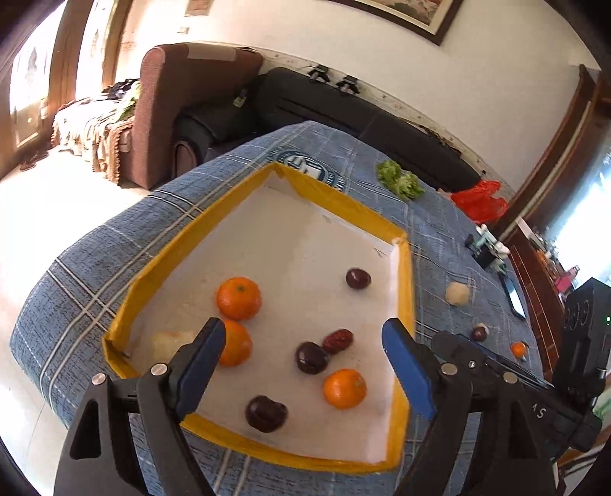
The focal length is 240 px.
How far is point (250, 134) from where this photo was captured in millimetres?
1306

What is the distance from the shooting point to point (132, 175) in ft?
3.710

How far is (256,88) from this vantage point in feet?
4.243

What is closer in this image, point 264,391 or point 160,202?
point 264,391

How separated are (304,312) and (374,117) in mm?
1500

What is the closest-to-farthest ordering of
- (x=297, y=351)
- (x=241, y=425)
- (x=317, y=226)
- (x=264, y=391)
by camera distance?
(x=241, y=425), (x=264, y=391), (x=297, y=351), (x=317, y=226)

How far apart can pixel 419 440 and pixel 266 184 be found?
37.5cm

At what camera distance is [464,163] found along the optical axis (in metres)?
1.310

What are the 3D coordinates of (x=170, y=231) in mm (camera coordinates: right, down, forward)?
(-140, -27, 217)

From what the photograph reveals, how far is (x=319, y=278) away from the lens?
26.0 centimetres

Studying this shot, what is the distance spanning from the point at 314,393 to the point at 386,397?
74mm

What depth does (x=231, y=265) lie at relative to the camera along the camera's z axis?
0.732 feet

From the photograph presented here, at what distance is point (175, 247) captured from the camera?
174mm

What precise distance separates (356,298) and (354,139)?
1.922ft

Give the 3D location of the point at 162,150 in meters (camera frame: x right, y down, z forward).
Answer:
(-0.827, -0.624, 1.086)

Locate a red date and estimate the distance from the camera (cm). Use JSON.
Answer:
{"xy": [338, 340], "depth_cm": 19.8}

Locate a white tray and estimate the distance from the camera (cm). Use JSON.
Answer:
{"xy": [306, 244], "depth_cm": 28.8}

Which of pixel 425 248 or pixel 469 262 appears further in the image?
pixel 469 262

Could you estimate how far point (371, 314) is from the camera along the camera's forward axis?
0.828ft
